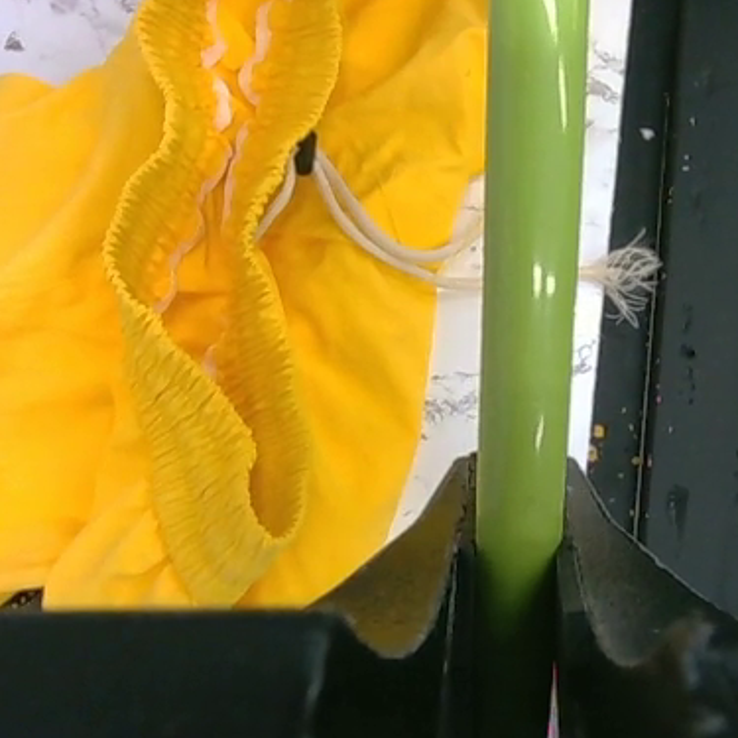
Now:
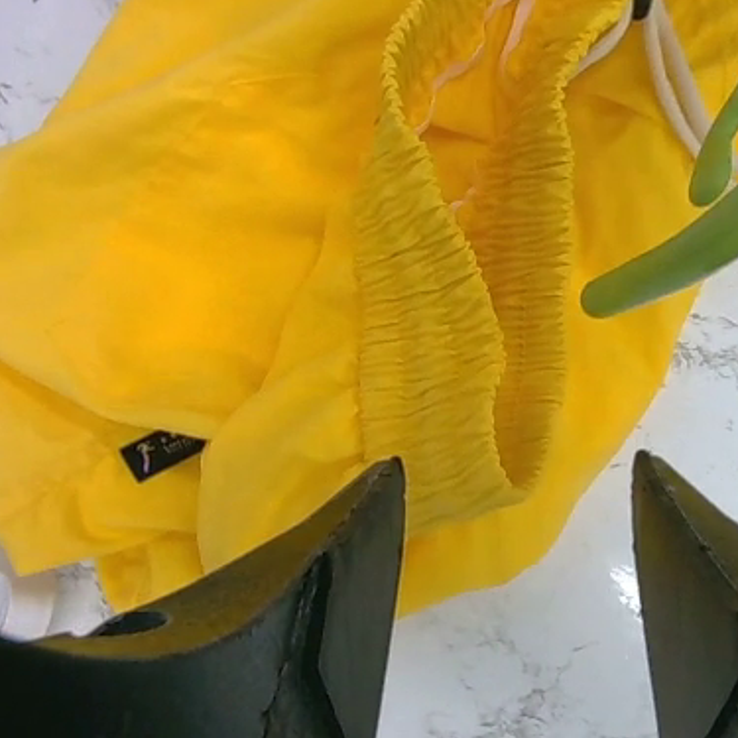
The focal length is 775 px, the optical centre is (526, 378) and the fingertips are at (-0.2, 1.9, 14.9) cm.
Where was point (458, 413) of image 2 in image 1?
[225, 497]
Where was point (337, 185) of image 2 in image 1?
[113, 357]
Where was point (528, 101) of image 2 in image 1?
[237, 255]
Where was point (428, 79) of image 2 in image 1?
[159, 260]
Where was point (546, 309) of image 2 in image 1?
[283, 403]
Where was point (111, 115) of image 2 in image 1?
out of view
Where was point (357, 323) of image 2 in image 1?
[147, 458]
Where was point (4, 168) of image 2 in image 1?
out of view
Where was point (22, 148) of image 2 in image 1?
out of view
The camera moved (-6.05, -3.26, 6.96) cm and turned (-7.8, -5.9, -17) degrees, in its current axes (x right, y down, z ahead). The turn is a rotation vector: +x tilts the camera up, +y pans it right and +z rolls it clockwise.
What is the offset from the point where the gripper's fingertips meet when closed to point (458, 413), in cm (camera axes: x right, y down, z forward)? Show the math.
Same point in image 1: (225, 497)
Lens distortion: small
Without the rotation = (225, 497) rotated by (7.8, 5.9, 17) degrees = (308, 312)
Disparity in x = 308 − 458 = -150 px
Pixels from centre = 308 − 526 = -218 px
Depth = (focal length × move right − pixels from centre × move ahead) / disparity = (775 × (-6.05) − (-218) × 6.96) / (-150) = (-4688.75 − (-1517.28)) / (-150) = -3171.47 / (-150) = 21.1 cm
Right of the camera = (x − centre x) × depth / focal length = (458 − 526) × 21.1 / 775 = -1.9 cm
Down from the camera = (y − centre y) × depth / focal length = (413 − 378) × 21.1 / 775 = 1.0 cm
Offset = (right, down, depth) − fingertips = (-1.9, 1.0, 21.1) − (-0.2, 1.9, 14.9) = (-1.7, -0.9, 6.2) cm
Would closing now pinch that exact spot? no
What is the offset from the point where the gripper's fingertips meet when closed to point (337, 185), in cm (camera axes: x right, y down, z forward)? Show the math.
Same point in image 1: (113, 357)
Lens distortion: small
Without the rotation = (113, 357) rotated by (7.8, 5.9, 17) degrees = (240, 149)
Disparity in x = 240 − 337 = -97 px
Pixels from centre = 240 − 526 = -286 px
Depth = (focal length × move right − pixels from centre × move ahead) / disparity = (775 × (-6.05) − (-286) × 6.96) / (-97) = (-4688.75 − (-1990.56)) / (-97) = -2698.19 / (-97) = 27.8 cm
Right of the camera = (x − centre x) × depth / focal length = (337 − 526) × 27.8 / 775 = -6.8 cm
Down from the camera = (y − centre y) × depth / focal length = (185 − 378) × 27.8 / 775 = -6.9 cm
Offset = (right, down, depth) − fingertips = (-6.8, -6.9, 27.8) − (-0.2, 1.9, 14.9) = (-6.6, -8.8, 12.9) cm
Would closing now pinch that exact spot? no
